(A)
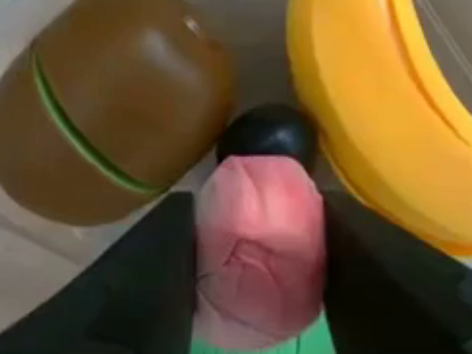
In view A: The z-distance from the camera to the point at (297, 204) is 9.8 centimeters.
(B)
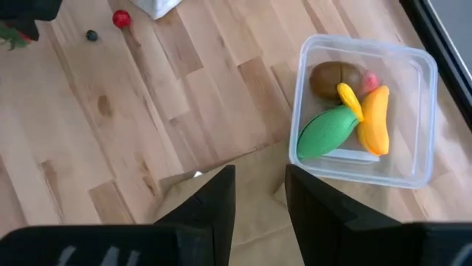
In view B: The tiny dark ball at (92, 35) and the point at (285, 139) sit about 32.0 centimeters from each other.
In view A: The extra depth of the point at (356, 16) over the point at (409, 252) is 6.4 centimeters.
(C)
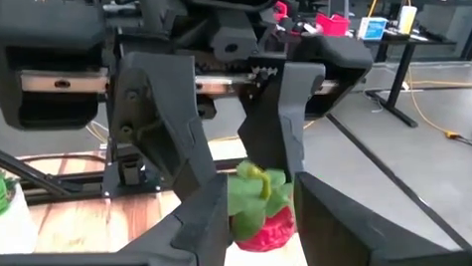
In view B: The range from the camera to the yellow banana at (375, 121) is 31.3 centimeters.
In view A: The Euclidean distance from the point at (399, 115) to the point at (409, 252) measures 7.3 centimeters.
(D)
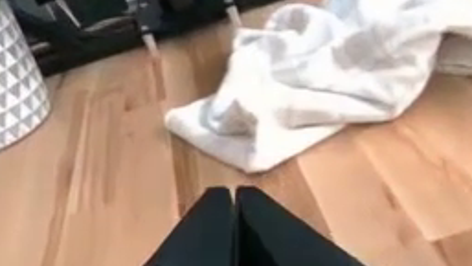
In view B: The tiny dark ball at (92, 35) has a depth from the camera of 34.6 centimeters.
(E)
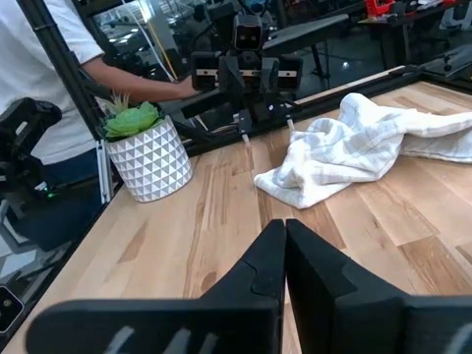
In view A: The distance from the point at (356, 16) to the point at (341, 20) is 0.4 centimeters.
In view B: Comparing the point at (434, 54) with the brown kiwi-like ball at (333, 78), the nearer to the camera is the brown kiwi-like ball at (333, 78).
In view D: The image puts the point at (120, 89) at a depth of 64.1 centimeters.
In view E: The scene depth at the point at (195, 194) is 57.7 centimeters.
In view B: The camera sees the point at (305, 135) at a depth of 31.1 centimeters.
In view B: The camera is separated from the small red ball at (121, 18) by 33.9 centimeters.
